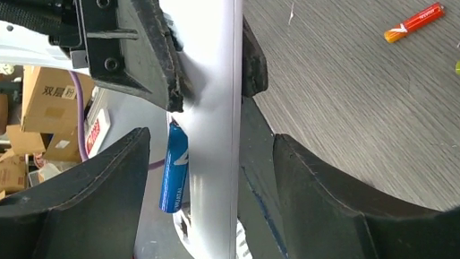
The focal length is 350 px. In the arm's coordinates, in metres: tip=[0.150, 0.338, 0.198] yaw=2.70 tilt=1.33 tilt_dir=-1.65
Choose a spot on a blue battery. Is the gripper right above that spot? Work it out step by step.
Blue battery: pixel (176, 153)
Going straight down, the gripper lands at: (210, 137)
Gap right in the image ≈ -0.007 m
Gap up in the image ≈ -0.008 m
Image right, in the arm's axes = (cos(yaw), sin(yaw)) = (cos(2.70), sin(2.70)) = (-0.904, 0.427)
Image up, in the arm's axes = (-sin(yaw), cos(yaw)) = (-0.427, -0.904)
Move = gap right × image right + gap up × image up = -0.007 × (-0.904, 0.427) + (-0.008) × (-0.427, -0.904) = (0.010, 0.004) m
Target = tip + move = (0.150, 0.338) + (0.010, 0.004) = (0.160, 0.342) m
Length of the move = √(0.010² + 0.004²) = 0.011 m
Lined up (within 0.02 m)? 0.011 < 0.02, so yes
